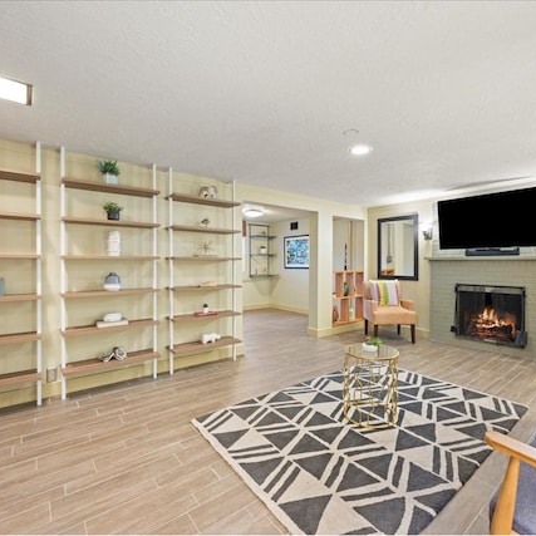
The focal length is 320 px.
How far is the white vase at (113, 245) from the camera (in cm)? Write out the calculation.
Edge pixels: (114, 230), (114, 256)
Real size ~ 27.0 cm
Size in the image = 256 - 230 = 26 px
Depth = focal length * real size / size in the image = 320 * 27.0 / 26 = 332.3 cm
